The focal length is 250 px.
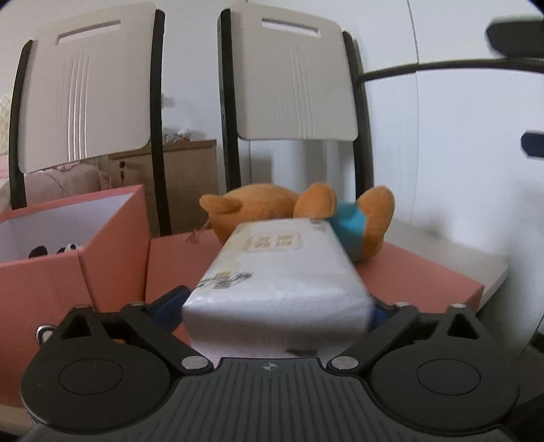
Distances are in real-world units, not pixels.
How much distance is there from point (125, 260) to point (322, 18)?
2.198ft

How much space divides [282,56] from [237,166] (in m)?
0.264

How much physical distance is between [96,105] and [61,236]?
0.241m

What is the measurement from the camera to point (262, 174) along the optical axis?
50.12 inches

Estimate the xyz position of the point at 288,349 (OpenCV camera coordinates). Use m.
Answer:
(0.009, 0.053, 0.104)

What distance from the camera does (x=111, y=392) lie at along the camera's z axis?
0.042m

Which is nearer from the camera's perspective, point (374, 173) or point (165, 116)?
point (374, 173)

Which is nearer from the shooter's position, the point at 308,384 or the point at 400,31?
the point at 308,384

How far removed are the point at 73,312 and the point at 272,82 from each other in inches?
19.91

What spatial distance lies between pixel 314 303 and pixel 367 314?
24mm

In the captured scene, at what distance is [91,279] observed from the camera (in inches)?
3.92

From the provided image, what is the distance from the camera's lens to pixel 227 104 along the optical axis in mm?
425

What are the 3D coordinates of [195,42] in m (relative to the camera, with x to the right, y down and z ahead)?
(-0.399, -1.010, 1.068)

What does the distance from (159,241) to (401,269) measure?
32.9 cm

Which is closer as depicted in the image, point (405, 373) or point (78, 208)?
point (405, 373)

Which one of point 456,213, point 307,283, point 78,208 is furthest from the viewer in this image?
point 456,213

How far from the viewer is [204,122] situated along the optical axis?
4.027ft

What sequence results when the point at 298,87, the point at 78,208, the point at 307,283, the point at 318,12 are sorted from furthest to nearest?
the point at 318,12, the point at 298,87, the point at 78,208, the point at 307,283

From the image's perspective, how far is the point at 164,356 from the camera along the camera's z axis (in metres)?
0.062

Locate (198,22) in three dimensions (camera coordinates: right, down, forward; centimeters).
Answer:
(-39.3, -115.0, 102.8)

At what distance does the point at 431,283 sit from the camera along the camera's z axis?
0.668 ft

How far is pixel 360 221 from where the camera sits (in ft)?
0.757

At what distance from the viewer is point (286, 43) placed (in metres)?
0.444
